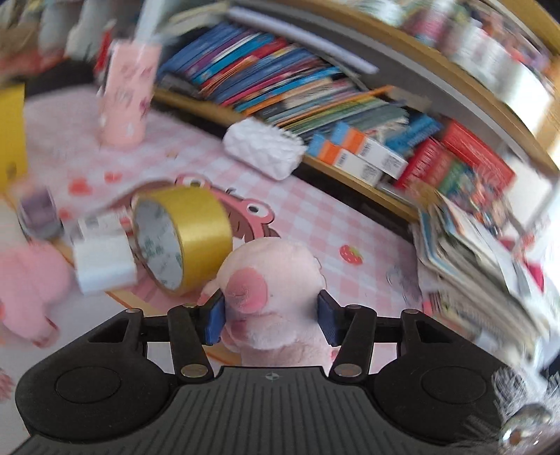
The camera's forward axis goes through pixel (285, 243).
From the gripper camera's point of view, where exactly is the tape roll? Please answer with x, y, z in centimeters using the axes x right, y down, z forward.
(-5.4, 0.2, 15.7)

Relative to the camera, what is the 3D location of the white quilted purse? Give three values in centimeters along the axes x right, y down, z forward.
(-0.3, -12.9, 39.2)

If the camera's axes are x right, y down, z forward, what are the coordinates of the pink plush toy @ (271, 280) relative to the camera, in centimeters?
(0.0, 2.2, 12.0)

